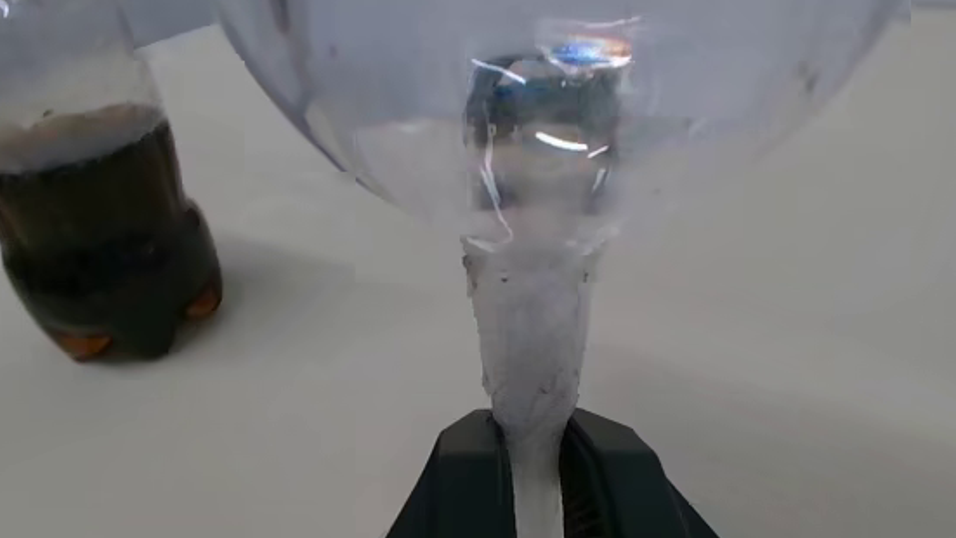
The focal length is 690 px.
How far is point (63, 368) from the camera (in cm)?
23.2
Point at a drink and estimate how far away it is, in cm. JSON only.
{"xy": [110, 254], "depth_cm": 20.3}
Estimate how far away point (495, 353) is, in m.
0.084
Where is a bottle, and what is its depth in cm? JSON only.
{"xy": [37, 101], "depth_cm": 18.4}
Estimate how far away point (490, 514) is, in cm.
6.9
